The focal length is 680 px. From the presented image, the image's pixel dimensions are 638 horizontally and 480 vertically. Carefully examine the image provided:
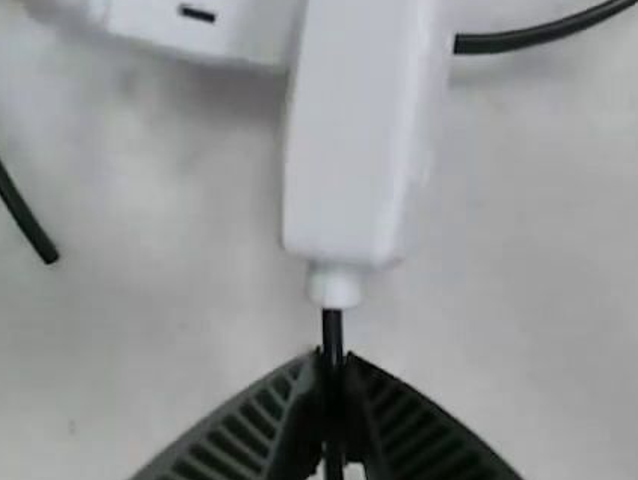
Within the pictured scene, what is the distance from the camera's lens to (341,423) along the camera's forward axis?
0.395 ft

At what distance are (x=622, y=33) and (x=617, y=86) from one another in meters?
0.010

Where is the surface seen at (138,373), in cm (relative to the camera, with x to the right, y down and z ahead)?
(-4.3, 3.2, 16.8)

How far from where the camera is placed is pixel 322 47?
100mm

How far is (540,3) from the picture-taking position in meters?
0.126

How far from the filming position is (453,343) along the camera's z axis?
15.9 cm

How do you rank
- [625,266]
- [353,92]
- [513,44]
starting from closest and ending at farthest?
[353,92] → [513,44] → [625,266]

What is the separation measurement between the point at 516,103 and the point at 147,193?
79 millimetres

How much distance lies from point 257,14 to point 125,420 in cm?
10.8

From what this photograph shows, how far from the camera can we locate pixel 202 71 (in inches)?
5.31

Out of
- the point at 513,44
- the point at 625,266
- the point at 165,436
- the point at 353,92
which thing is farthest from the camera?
the point at 165,436

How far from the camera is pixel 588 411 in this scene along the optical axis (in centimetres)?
16.7

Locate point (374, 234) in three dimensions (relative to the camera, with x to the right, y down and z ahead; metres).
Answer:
(0.009, -0.001, 0.105)

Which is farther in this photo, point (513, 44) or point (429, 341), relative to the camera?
point (429, 341)

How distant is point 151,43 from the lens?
0.118 m

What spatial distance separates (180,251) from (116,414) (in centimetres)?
5.0

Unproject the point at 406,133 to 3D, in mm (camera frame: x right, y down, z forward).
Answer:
(13, -16, 101)

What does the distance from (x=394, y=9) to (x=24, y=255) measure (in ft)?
0.337

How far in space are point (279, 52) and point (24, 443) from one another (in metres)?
0.124

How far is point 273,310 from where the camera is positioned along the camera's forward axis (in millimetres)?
157

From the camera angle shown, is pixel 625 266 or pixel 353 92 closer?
pixel 353 92

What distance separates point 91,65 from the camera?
0.447 feet

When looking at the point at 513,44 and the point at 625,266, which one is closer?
the point at 513,44
